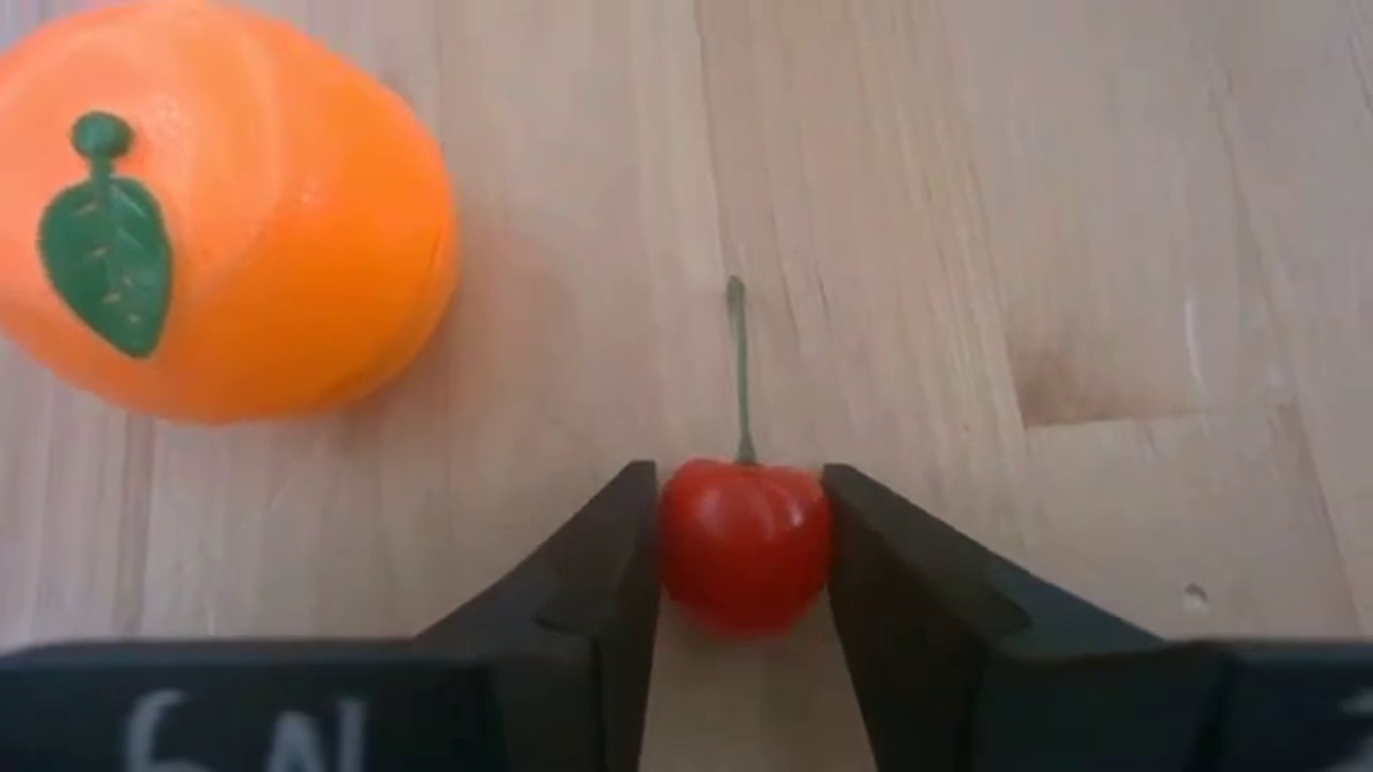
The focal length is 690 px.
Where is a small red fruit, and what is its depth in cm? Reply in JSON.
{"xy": [745, 511], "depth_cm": 8.9}
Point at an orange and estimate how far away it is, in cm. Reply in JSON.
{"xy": [284, 159], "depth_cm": 7.1}
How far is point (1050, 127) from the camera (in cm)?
12.1
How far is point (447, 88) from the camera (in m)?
0.119
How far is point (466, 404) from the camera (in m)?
0.108
